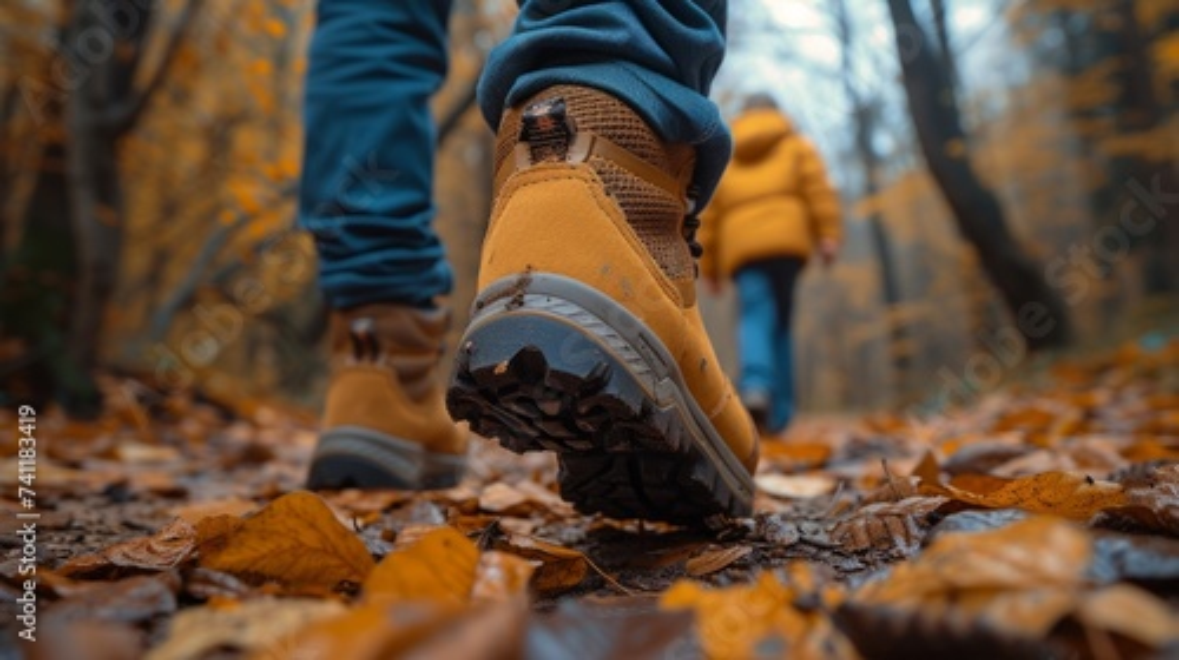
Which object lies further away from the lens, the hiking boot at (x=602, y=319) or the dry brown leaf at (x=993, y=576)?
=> the hiking boot
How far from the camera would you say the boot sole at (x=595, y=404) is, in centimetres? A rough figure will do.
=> 54 cm
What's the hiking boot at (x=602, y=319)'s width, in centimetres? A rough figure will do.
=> 12 cm
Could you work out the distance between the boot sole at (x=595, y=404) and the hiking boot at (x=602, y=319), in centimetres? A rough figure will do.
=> 4 cm
